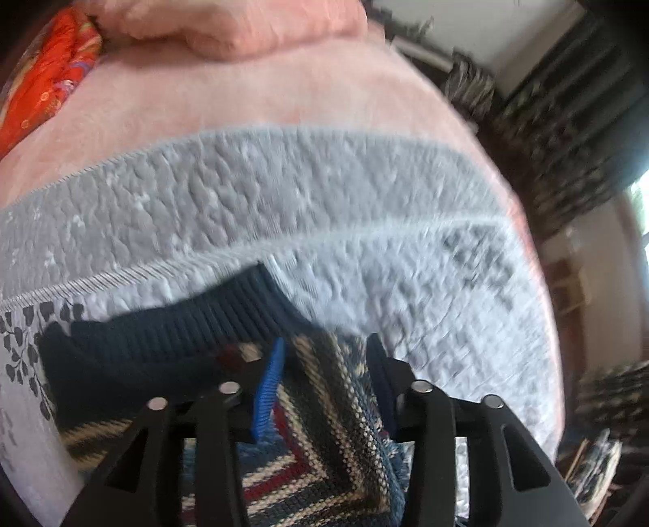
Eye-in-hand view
Operator: Depth check: is the spot at x=168, y=392 in front of the spot at x=483, y=97 from the camera's point of view? (yes/no)
Robot: yes
Operator: The spot at x=168, y=392 to the spot at x=483, y=97, how far? Answer in centimeters.
Robot: 224.3 centimeters
Operator: Estimate depth: the spot at x=169, y=299. Answer in centimeters.
Robot: 19.2 centimeters
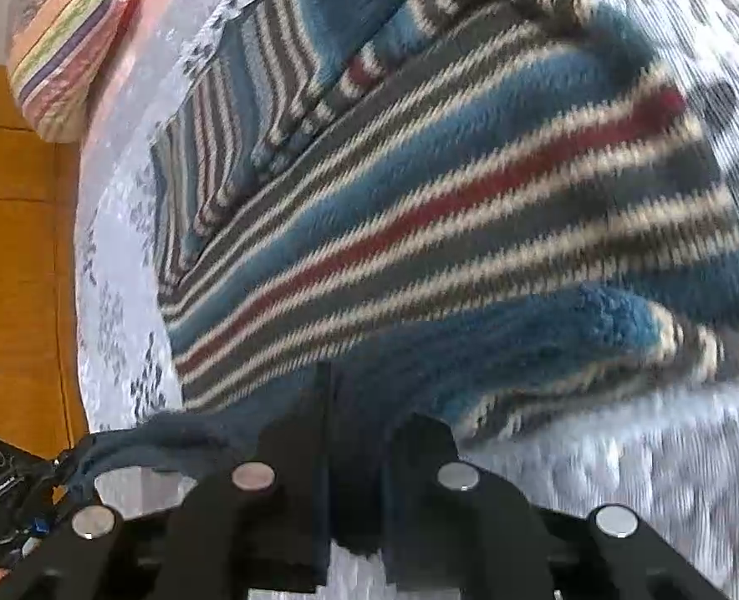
Operator: Depth check: is the spot at x=12, y=133 in front of the spot at x=710, y=119 from the camera's point of view? (yes/no)
Robot: no
Operator: The spot at x=314, y=50 to the spot at x=710, y=119, how far? Answer in centimeters.
Robot: 25.7 centimeters
Operator: Estimate depth: the spot at x=165, y=141. Answer in centimeters.
Robot: 54.1 centimeters
